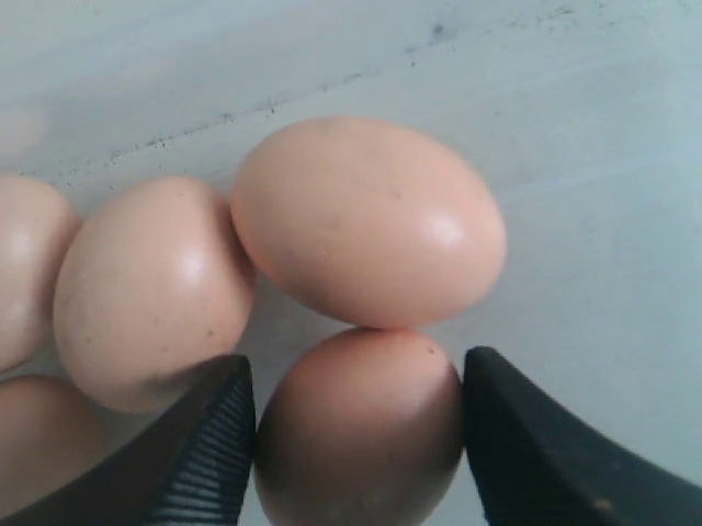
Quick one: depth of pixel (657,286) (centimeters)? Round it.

14 cm

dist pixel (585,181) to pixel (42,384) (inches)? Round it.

6 in

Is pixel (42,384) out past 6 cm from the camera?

yes

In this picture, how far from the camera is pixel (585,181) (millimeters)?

135 mm

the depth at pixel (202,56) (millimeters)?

148 mm

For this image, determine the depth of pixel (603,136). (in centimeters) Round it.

13 cm

